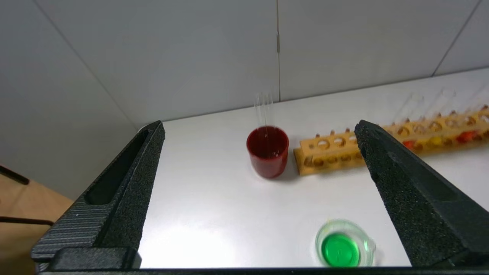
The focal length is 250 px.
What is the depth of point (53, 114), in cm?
62.9
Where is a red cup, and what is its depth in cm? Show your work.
Position in the image: (267, 141)
Edges: (262, 126), (277, 176)
Apparent size = sqrt((277 - 262)^2 + (176 - 126)^2) = 52 px
Physical size ≈ 10.7 cm
Distance = focal length * physical size / apparent size = 250 * 10.7 / 52 = 51.4 cm
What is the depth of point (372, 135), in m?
0.109
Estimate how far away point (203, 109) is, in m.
0.658
